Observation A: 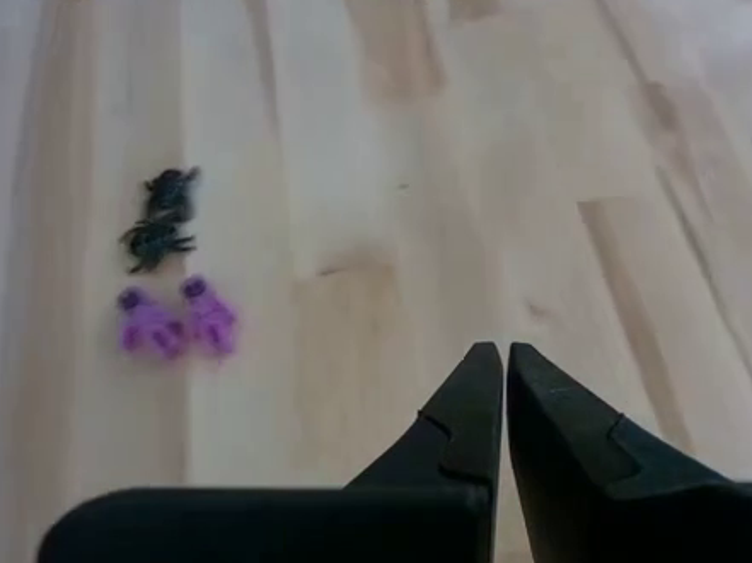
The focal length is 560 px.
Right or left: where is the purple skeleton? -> Left.
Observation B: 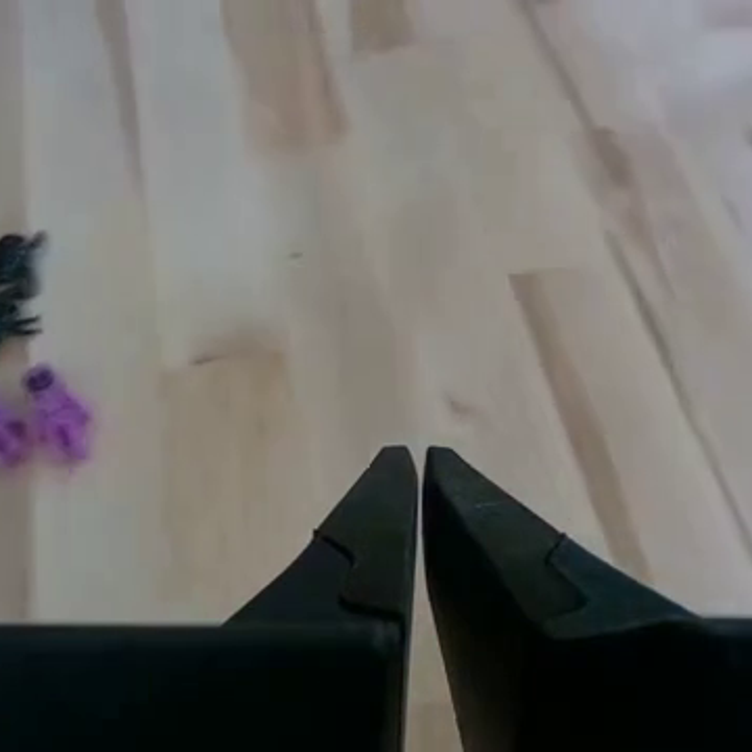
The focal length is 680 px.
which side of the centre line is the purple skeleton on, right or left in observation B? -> Left.
